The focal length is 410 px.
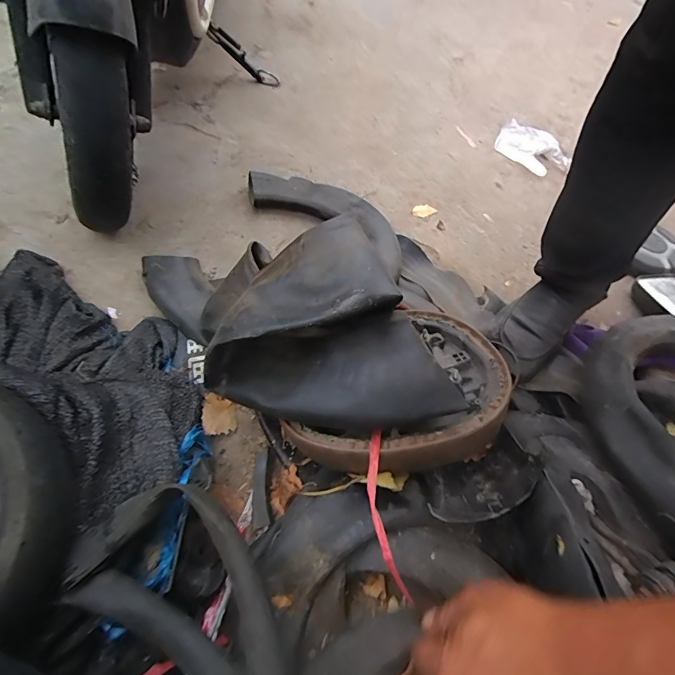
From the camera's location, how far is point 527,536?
17.61 inches

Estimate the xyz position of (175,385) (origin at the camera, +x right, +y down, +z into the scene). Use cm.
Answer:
(-21.6, 6.4, 54.7)

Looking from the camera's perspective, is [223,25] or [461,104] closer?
[461,104]

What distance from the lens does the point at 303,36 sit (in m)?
1.21

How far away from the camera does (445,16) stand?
1481 millimetres

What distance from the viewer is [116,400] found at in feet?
1.66

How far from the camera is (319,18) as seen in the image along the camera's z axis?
4.241ft

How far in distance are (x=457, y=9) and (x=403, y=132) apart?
93.1cm

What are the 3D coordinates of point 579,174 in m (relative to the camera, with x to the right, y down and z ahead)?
(0.308, -0.207, 0.519)

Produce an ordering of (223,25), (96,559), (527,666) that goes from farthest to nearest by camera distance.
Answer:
(223,25)
(96,559)
(527,666)

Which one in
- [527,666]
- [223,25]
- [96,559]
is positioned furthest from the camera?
[223,25]

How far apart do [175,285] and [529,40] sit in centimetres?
141.7

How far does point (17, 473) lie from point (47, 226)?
52.8cm

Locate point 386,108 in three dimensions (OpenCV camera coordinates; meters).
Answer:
(0.124, -0.574, 1.026)

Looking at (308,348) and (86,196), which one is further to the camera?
(86,196)

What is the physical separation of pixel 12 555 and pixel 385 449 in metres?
0.34

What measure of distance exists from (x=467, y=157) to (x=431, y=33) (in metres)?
0.78

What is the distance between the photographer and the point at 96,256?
2.281 feet

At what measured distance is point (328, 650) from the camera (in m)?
0.34

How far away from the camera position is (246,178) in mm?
832

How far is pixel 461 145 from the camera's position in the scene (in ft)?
3.15

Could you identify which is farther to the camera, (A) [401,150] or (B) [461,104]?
(B) [461,104]

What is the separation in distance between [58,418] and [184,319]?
0.21 meters
